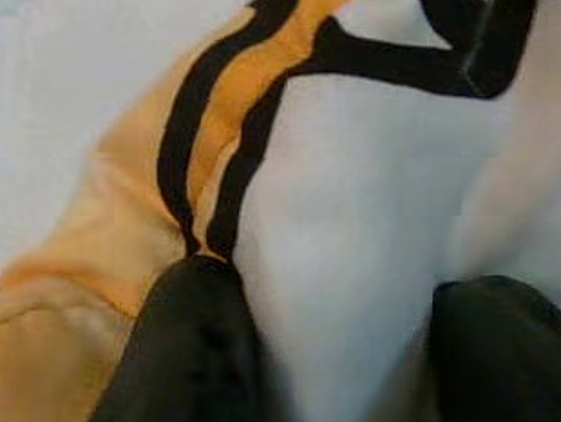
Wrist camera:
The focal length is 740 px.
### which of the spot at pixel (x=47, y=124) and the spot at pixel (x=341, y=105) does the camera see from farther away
the spot at pixel (x=47, y=124)

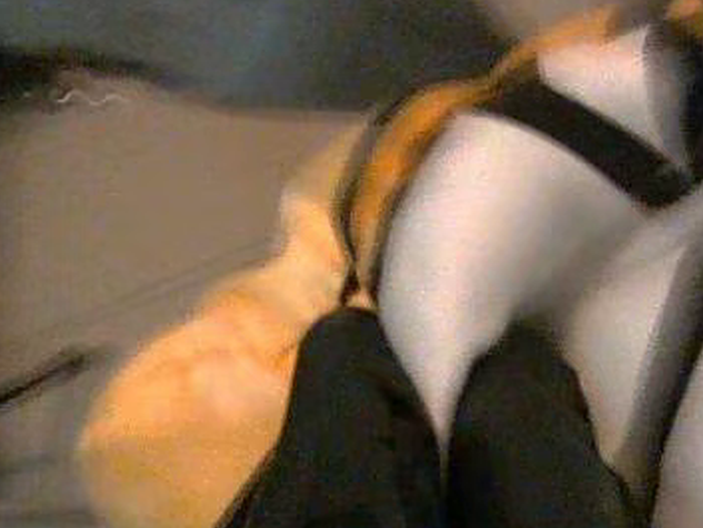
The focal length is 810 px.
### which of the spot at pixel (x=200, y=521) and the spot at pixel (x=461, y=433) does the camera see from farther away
the spot at pixel (x=200, y=521)

